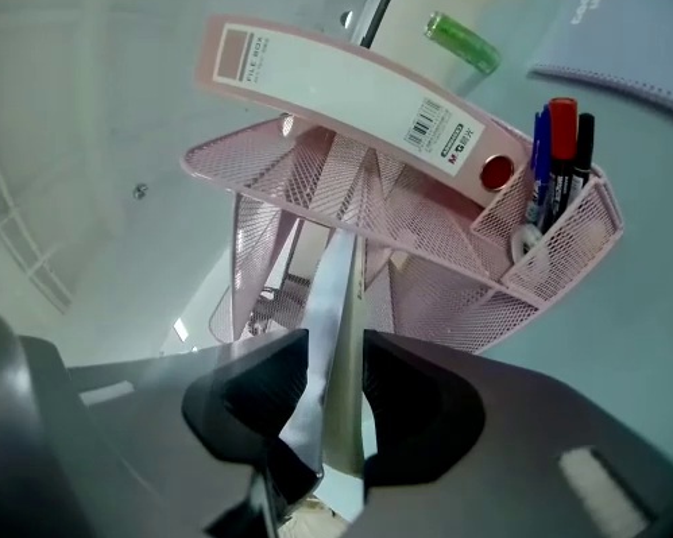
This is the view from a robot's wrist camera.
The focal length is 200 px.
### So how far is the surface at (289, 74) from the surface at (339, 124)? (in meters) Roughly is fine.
0.05m

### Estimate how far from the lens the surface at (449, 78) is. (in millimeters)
359mm

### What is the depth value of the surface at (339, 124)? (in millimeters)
113mm

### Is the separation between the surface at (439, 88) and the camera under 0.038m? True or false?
false

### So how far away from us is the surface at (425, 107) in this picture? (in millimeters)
98mm

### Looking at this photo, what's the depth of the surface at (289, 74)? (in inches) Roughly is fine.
4in

